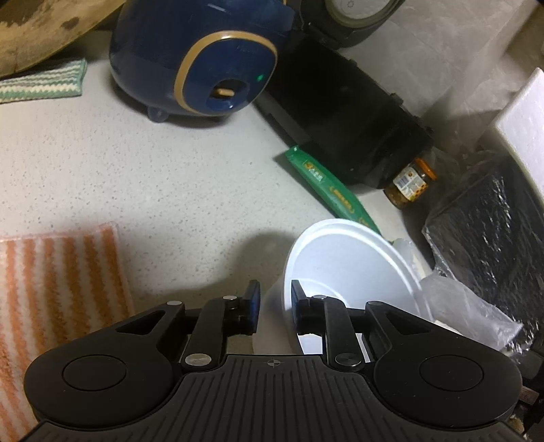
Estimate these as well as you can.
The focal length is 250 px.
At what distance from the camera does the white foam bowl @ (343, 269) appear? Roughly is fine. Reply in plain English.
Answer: About 0.20 m from the camera.
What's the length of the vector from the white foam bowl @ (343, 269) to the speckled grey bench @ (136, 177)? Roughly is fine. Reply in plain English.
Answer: approx 0.20 m
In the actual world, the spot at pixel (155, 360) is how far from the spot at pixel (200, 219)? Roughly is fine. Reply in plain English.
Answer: About 0.17 m.
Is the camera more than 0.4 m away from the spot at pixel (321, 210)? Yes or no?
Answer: No
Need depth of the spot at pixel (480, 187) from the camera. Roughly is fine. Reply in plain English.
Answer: The camera is 0.34 m from the spot at pixel (480, 187).
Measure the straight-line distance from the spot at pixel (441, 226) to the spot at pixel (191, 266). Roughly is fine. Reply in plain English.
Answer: ~0.44 m
